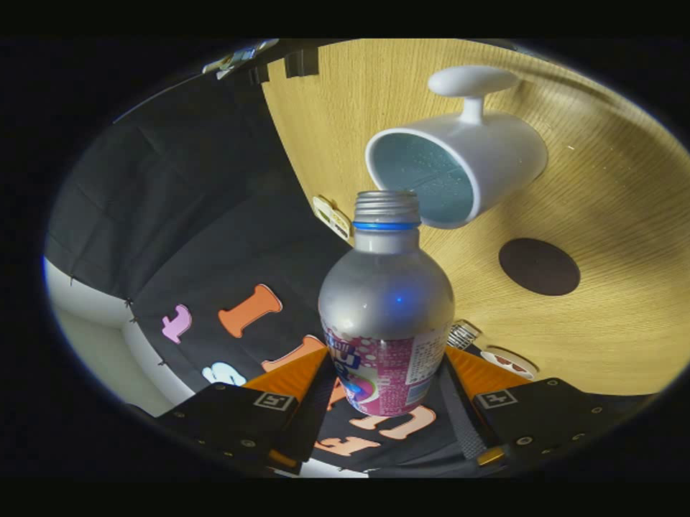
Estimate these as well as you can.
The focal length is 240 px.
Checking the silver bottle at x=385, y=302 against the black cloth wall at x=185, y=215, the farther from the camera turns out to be the black cloth wall.
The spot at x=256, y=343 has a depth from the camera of 70 cm.
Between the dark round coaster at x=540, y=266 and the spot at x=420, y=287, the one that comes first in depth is the spot at x=420, y=287.
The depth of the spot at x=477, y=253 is 22 cm.
